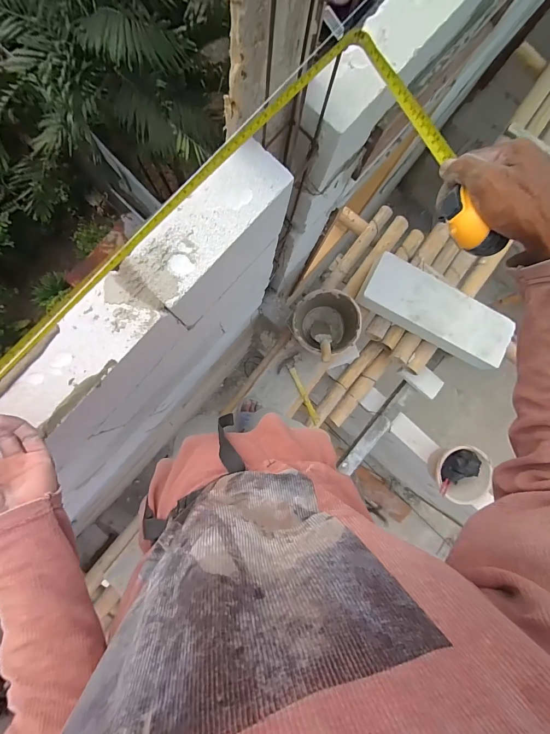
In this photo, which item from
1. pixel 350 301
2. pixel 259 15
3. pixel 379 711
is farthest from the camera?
pixel 350 301

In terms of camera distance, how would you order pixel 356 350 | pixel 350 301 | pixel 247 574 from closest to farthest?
pixel 247 574 < pixel 350 301 < pixel 356 350

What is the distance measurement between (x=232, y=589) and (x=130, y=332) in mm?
369

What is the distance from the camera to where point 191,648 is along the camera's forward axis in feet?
0.66

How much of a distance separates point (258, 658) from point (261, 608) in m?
0.04

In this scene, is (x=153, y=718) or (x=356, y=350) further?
(x=356, y=350)

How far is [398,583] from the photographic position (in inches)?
9.12

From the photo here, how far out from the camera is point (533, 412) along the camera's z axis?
31.3cm

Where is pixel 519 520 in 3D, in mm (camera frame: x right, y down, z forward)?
(195, 123, 274)

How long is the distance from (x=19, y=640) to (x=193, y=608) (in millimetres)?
183

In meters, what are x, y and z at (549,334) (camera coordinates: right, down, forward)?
(0.234, -0.028, 0.292)

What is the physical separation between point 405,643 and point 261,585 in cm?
10.7

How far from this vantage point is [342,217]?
143.0 cm

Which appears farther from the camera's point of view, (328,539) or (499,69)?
(499,69)

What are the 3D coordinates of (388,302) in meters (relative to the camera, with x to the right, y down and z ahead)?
(0.411, -0.233, 1.240)

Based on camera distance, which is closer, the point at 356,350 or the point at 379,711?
the point at 379,711

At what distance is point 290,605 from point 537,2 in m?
2.08

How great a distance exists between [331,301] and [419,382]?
1.671 ft

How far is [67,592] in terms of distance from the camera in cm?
30.8

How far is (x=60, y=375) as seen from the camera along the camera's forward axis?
1.564 feet

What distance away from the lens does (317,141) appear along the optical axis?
0.58 meters

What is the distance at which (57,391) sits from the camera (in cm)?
47.5

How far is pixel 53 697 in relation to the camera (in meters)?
0.28
